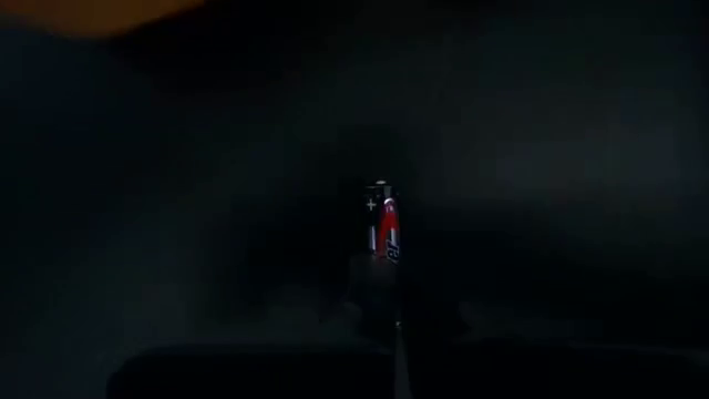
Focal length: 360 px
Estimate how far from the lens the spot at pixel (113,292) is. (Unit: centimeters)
12.0 cm
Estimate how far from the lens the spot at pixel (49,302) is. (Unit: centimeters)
12.1 cm
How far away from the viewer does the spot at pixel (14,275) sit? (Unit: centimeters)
12.1 cm
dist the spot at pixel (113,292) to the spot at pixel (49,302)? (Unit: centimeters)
2.3 cm
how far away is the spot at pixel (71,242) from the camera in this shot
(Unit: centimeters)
11.9 cm
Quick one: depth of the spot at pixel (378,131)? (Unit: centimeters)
11.2 cm
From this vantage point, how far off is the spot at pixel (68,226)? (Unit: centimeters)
11.9 cm
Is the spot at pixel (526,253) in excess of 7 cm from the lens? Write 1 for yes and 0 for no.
1
